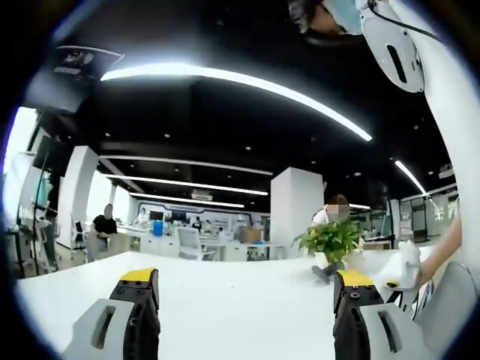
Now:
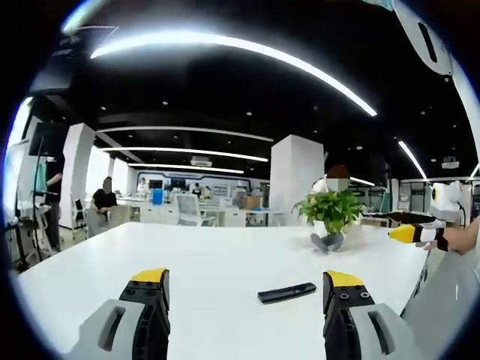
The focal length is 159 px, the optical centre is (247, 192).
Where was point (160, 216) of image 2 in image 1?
[161, 248]
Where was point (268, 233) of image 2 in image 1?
[270, 265]
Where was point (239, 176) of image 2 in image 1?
[240, 210]
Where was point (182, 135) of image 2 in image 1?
[183, 168]
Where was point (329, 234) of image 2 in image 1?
[330, 264]
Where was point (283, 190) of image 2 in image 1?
[284, 223]
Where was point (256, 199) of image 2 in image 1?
[257, 232]
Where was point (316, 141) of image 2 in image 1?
[315, 172]
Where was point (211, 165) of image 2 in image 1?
[212, 199]
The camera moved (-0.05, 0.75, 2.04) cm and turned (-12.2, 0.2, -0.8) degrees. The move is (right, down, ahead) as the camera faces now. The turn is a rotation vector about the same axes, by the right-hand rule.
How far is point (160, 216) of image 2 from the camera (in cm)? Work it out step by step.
Same point in image 1: (161, 248)
Lens distortion: too large to triangulate
Depth by eye ≈ 227.2 cm
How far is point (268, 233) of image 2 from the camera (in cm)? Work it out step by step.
Same point in image 1: (270, 265)
Lens distortion: too large to triangulate
Depth by eye ≈ 101.7 cm
